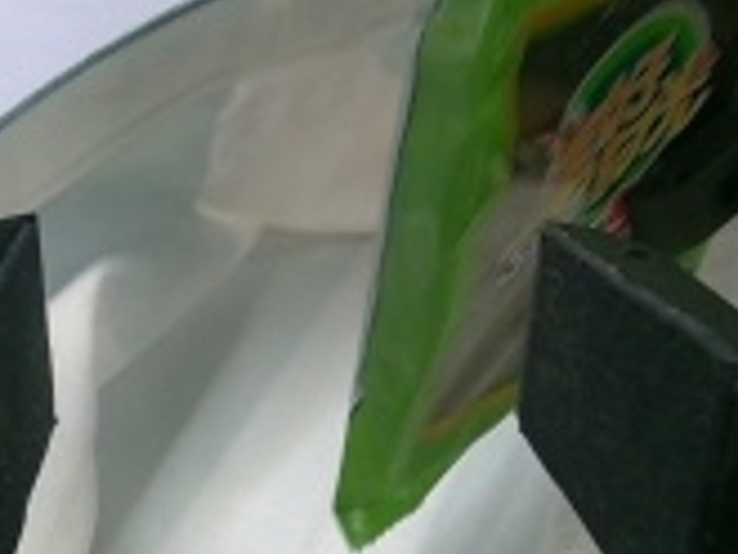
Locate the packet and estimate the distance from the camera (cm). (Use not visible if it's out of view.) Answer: (592, 69), 16.3 cm
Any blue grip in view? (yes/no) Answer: no
